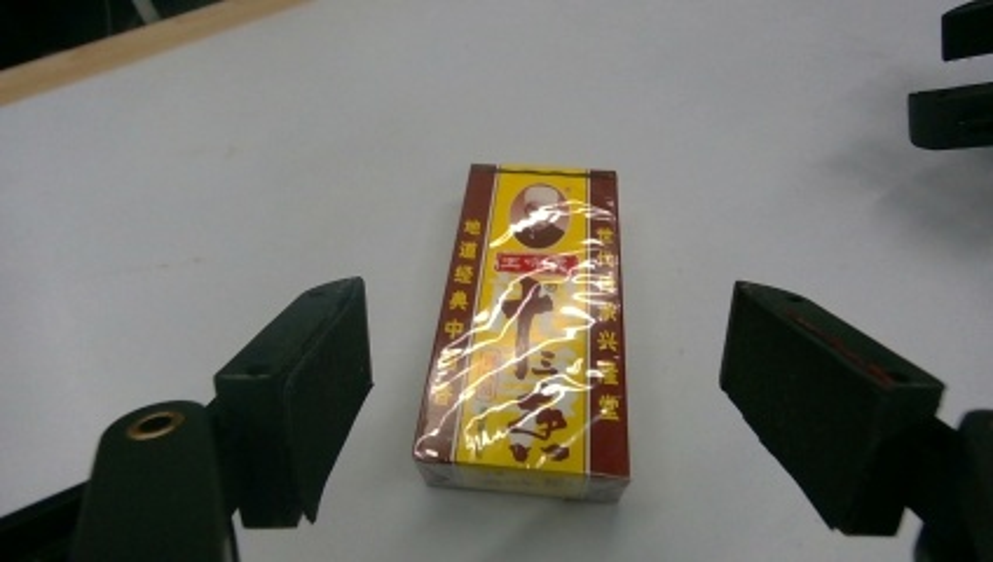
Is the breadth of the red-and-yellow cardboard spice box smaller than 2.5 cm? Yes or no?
no
